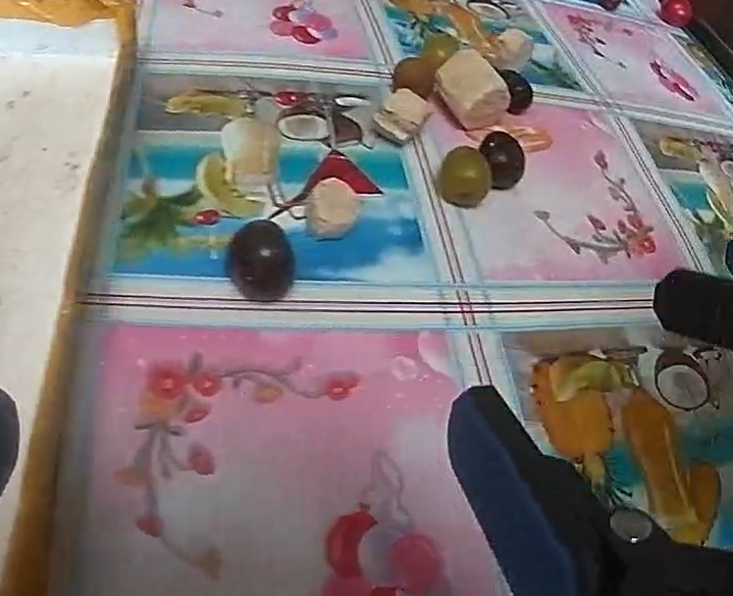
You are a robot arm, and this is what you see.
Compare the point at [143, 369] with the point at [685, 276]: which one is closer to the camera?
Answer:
point at [685, 276]
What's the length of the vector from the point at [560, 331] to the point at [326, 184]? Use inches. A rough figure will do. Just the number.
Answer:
4
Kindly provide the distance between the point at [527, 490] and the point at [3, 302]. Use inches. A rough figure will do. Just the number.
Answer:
7
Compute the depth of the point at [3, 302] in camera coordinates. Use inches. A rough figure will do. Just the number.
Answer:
8
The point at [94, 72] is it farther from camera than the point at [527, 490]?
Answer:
yep
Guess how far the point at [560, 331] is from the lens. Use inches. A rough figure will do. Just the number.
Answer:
10
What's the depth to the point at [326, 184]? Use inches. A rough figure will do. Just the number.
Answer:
10
